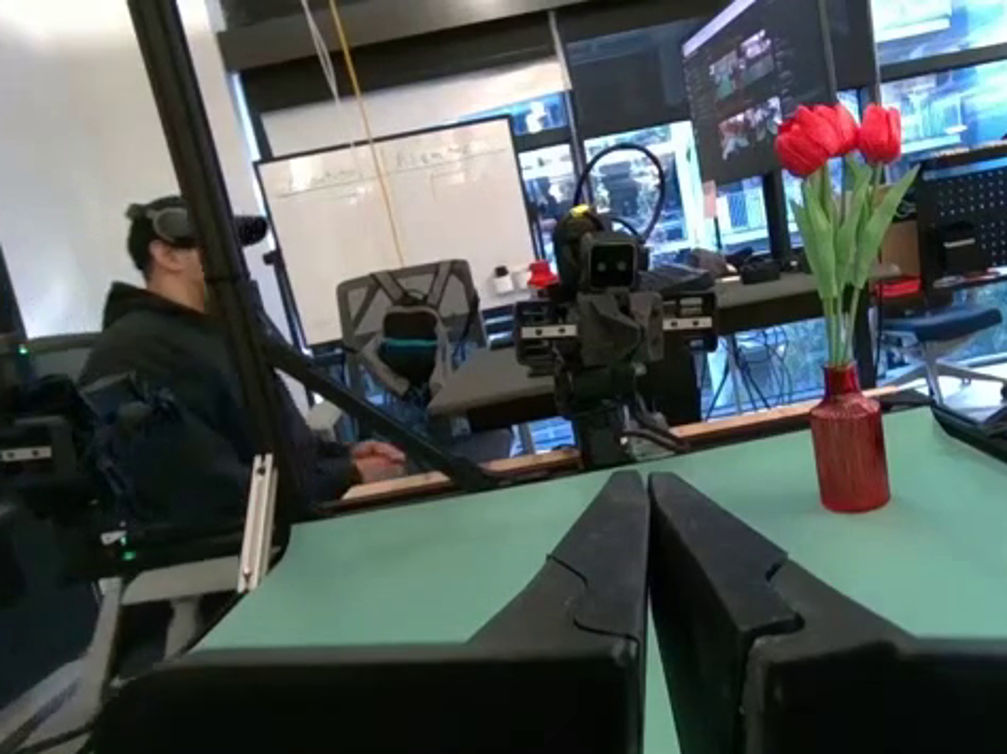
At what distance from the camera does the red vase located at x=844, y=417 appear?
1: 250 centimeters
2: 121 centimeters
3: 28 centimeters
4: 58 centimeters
4
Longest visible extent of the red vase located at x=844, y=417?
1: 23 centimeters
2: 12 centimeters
2
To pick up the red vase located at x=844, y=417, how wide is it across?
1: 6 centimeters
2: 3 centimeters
1
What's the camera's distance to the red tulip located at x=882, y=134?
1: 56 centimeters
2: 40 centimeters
1
